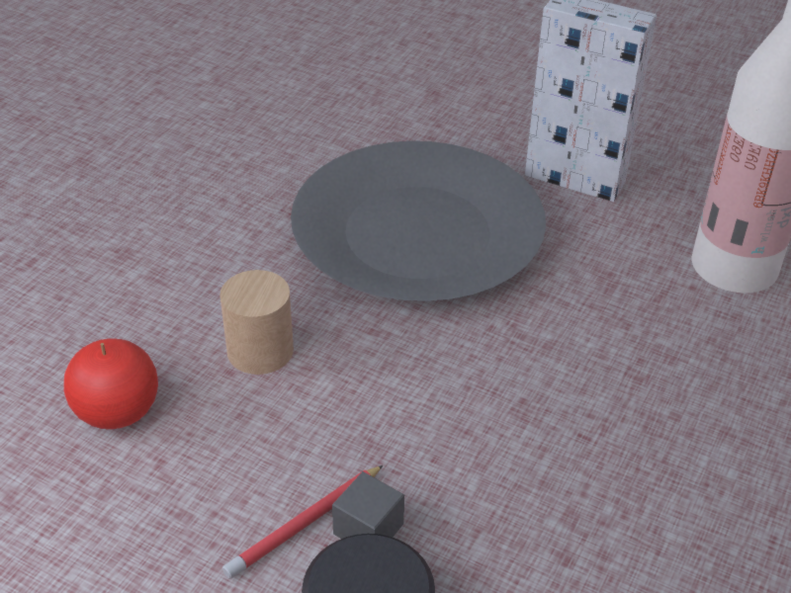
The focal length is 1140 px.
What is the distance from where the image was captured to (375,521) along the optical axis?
75.9 centimetres

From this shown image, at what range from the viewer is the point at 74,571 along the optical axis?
0.768m

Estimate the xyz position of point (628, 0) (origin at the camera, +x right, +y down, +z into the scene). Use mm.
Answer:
(279, -355, 1363)

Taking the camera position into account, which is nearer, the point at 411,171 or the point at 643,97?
the point at 411,171

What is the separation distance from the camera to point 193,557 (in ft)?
2.550

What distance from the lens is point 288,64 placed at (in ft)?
4.087

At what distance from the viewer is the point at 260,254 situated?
1.011 metres

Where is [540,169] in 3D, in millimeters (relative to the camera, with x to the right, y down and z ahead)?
(139, -122, 1089)

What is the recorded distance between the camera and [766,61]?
0.858 metres

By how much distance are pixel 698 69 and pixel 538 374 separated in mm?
511

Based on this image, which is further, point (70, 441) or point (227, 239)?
point (227, 239)

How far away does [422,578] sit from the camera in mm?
727

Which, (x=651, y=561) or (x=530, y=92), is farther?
(x=530, y=92)

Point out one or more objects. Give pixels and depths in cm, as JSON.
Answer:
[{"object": "block", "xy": [368, 508], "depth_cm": 76.6}, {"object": "plate", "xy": [418, 220], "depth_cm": 104.3}]

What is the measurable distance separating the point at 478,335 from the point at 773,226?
25.8cm

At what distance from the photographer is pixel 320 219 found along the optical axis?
3.374ft

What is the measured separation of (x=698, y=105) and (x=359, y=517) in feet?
2.152

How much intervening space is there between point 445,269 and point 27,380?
14.13 inches
